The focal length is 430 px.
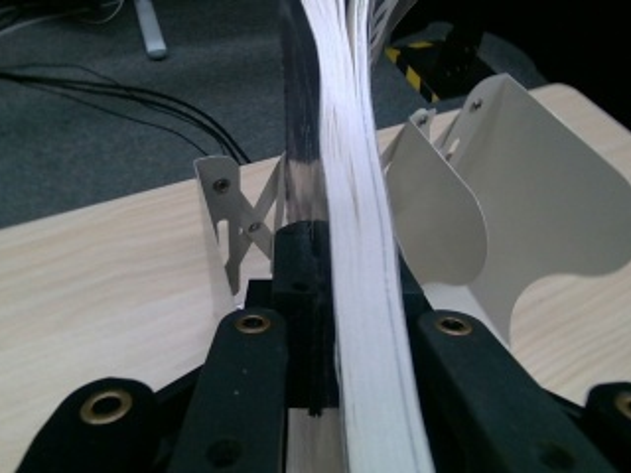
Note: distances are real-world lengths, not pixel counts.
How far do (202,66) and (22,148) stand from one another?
69.6 centimetres

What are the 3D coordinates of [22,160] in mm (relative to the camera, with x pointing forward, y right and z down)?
(1243, -888, -230)

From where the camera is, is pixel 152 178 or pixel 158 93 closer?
pixel 152 178

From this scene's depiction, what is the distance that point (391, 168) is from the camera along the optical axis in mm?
317

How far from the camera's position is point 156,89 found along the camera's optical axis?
4.920 feet

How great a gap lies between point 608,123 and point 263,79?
1.263 m

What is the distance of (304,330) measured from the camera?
84 millimetres

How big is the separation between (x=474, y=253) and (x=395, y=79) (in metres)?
1.556

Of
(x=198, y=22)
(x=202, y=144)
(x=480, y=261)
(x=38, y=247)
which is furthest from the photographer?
(x=198, y=22)

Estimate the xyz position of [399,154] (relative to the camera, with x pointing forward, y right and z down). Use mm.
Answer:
(304, 58, -57)

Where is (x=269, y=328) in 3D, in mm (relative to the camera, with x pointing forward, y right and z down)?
(74, -8, 16)

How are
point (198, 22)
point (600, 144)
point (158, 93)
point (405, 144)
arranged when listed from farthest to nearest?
point (198, 22) > point (158, 93) > point (600, 144) > point (405, 144)

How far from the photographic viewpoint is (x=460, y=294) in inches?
15.32

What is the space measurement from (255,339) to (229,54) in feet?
5.897

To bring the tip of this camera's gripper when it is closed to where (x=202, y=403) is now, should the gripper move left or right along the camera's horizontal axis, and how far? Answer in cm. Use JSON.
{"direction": "left", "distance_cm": 1.8}

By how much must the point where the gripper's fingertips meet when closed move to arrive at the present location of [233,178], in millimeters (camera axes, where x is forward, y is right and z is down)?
(123, -49, -40)

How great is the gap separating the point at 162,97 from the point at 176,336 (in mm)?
1350

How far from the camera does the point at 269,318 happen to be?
7.7 centimetres

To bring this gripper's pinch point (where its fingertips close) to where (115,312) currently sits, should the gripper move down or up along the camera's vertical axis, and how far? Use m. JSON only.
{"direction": "down", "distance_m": 0.054}

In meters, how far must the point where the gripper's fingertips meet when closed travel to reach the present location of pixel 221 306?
0.253

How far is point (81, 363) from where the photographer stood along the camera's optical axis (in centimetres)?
31.2

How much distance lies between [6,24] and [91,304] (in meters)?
1.877

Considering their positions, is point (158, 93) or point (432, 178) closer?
point (432, 178)

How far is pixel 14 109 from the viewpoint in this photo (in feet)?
4.460

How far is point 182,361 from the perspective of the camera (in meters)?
0.324

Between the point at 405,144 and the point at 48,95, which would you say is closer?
the point at 405,144

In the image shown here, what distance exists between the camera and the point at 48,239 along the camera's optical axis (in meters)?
0.370
